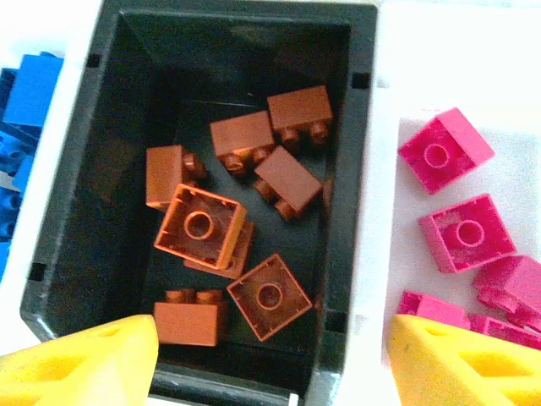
- After rotating the image a quarter turn to the right, would the orange-brown lego at column 271, row 299 sit below or above the pink lego at column 448, row 148?
- above
- If the robot visits the orange-brown lego at column 271, row 299 first and then the pink lego at column 448, row 148, which way does it travel between them, right or left?
- right
- If you read the image row by row starting at the bottom edge, which of the pink lego at column 448, row 148 or the orange lego at column 190, row 317 comes up first?
- the orange lego
